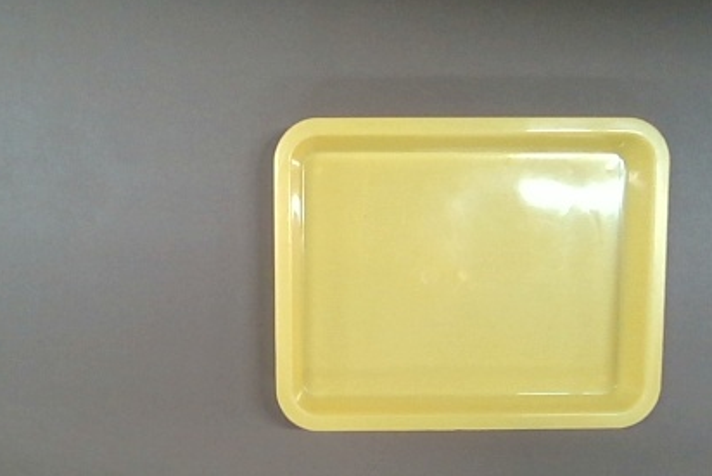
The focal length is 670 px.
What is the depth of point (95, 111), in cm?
58.2
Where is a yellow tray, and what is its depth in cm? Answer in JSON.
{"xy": [470, 263], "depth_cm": 59.2}
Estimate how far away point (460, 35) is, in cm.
57.6
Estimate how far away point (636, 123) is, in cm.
55.7
